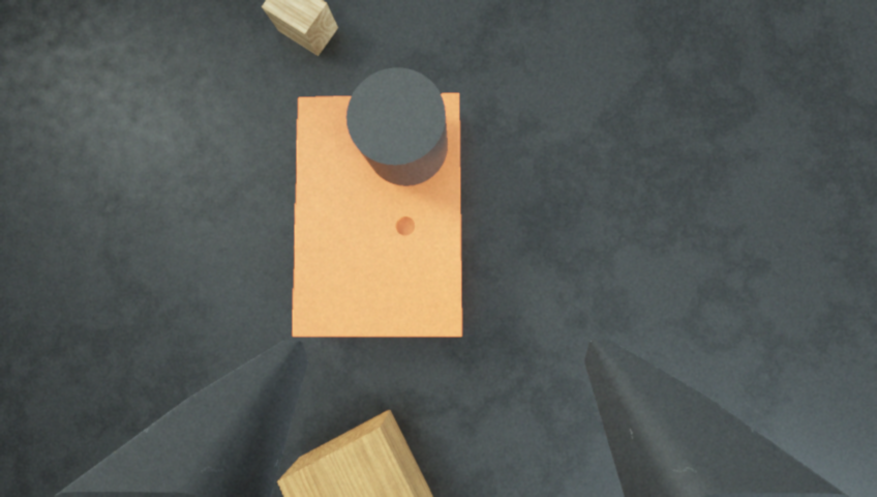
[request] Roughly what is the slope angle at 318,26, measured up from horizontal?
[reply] 89 degrees
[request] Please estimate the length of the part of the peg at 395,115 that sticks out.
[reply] 3.8 cm
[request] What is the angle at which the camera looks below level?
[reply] 84 degrees
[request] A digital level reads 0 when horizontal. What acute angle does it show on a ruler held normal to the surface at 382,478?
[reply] 90 degrees
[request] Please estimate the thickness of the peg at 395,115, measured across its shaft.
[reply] 4.3 cm
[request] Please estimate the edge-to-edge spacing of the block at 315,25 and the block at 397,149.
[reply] 3.9 cm
